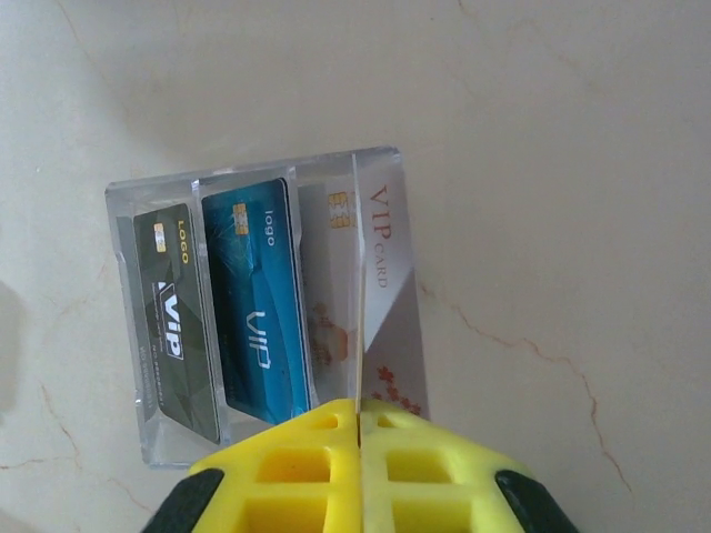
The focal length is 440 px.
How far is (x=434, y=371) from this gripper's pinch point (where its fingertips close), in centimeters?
11.2

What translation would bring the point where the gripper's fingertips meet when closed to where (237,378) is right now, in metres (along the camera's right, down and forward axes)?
(-0.045, 0.009, 0.072)

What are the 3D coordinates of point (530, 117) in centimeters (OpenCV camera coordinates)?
(7.7, -6.5, 18.9)

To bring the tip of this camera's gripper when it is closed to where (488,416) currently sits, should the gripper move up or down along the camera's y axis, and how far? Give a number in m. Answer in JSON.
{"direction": "down", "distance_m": 0.036}

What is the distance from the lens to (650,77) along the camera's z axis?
7.39 inches

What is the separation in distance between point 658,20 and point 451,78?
9.2 centimetres

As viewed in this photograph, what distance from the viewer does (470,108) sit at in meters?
0.189

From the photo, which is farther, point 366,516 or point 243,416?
point 243,416

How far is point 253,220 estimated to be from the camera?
148mm

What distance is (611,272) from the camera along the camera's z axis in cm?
19.5

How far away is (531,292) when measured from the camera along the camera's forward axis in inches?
7.71

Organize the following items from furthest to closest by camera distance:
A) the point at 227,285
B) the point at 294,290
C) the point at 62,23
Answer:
the point at 62,23 → the point at 227,285 → the point at 294,290

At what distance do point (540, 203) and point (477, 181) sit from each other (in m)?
0.030

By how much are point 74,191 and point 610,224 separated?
0.784 feet

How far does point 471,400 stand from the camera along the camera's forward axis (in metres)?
0.200

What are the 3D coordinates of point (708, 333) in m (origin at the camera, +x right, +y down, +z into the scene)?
(0.162, 0.031, 0.198)

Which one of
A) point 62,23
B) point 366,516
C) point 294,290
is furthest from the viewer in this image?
point 62,23

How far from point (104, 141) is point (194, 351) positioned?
105 millimetres

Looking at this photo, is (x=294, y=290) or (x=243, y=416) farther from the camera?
(x=243, y=416)

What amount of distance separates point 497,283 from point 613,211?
61 mm

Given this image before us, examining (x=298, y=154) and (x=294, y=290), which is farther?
(x=298, y=154)

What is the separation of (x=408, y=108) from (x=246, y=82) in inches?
2.80

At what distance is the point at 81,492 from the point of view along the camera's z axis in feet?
0.668

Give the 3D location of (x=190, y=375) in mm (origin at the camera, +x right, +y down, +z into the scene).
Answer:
(-61, 41, 162)

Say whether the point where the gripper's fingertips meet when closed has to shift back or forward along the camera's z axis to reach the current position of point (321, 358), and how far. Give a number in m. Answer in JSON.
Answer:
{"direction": "forward", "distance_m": 0.052}

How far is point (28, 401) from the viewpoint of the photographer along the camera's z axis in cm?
20.0

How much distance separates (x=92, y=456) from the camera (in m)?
0.202
